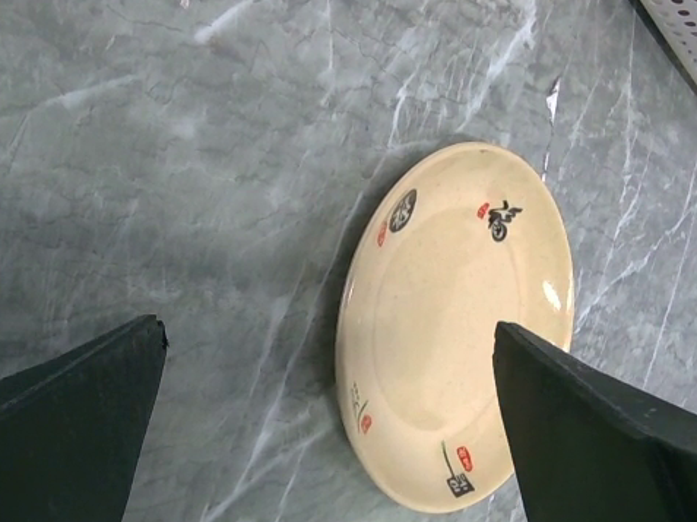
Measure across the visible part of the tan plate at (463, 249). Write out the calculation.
Real span ≈ 14.7 cm
Opposite edges: (378, 485), (523, 161)
Span in pixels = √((523 − 378)² + (485 − 161)²) = 355 px
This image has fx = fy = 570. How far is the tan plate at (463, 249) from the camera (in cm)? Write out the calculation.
Distance from the camera = focal length × real span ÷ span in pixels = 570 × 14.7 ÷ 355 = 23.6 cm
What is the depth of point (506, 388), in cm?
13.4
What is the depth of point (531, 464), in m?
0.116
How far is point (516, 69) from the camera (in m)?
0.272
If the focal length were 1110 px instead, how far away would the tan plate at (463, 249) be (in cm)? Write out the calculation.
Distance from the camera = focal length × real span ÷ span in pixels = 1110 × 14.7 ÷ 355 = 46.0 cm
